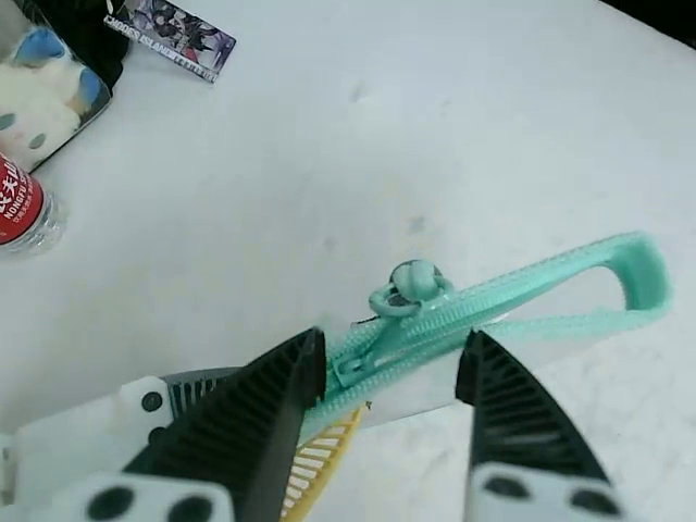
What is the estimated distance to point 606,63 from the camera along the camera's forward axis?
0.398 m

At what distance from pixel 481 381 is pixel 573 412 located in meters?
0.244

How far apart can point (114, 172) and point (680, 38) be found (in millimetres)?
481

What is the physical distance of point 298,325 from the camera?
0.356 m

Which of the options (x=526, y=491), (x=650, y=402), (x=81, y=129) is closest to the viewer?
(x=526, y=491)

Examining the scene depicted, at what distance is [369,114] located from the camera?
1.347 feet

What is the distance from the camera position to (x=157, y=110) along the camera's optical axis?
435 mm

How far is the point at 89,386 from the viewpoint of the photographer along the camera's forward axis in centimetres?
35.7

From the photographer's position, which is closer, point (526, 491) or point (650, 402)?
point (526, 491)

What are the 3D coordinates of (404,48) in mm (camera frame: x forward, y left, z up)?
(428, -39, 185)

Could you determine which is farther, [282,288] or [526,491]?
[282,288]

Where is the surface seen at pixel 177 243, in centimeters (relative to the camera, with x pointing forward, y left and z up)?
(39.0, 14.4, 1.5)

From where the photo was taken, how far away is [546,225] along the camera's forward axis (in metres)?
0.360

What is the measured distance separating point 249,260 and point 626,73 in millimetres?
334

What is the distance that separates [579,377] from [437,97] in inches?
9.56

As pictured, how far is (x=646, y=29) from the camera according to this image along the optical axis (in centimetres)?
40.3

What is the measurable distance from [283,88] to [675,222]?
32.6cm

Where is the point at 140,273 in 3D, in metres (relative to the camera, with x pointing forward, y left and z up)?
(0.384, 0.170, -0.010)

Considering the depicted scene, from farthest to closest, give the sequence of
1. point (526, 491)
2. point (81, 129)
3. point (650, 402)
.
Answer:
point (81, 129)
point (650, 402)
point (526, 491)

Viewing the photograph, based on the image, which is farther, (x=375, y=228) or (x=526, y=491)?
(x=375, y=228)

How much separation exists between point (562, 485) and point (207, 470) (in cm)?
5.8

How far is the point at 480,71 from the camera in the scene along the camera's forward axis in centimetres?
41.2

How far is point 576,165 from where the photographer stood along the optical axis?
14.69 inches
